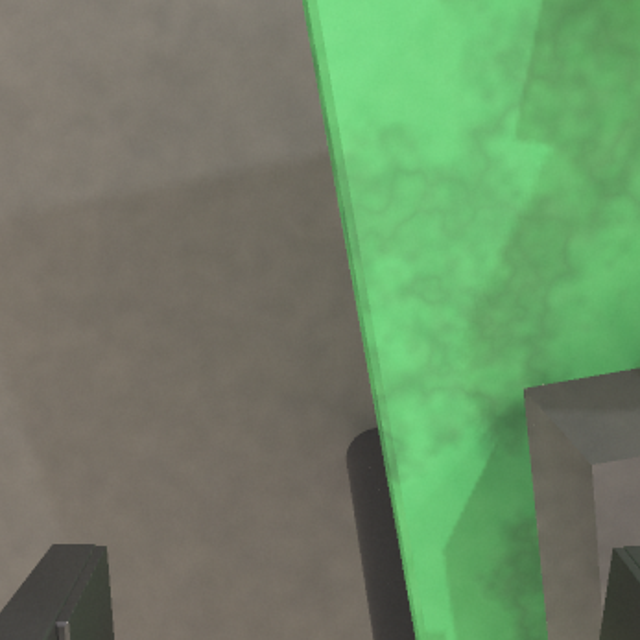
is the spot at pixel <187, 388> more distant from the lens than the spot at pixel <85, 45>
Yes
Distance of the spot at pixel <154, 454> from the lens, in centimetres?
86.4
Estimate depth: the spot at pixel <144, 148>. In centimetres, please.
75.3
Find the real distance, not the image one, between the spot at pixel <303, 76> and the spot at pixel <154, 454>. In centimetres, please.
52.2
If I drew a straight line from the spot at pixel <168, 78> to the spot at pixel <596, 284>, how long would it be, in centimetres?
68.0
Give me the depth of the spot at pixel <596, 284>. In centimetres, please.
15.8
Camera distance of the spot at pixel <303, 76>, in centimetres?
73.8
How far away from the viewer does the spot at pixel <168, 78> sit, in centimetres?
73.3
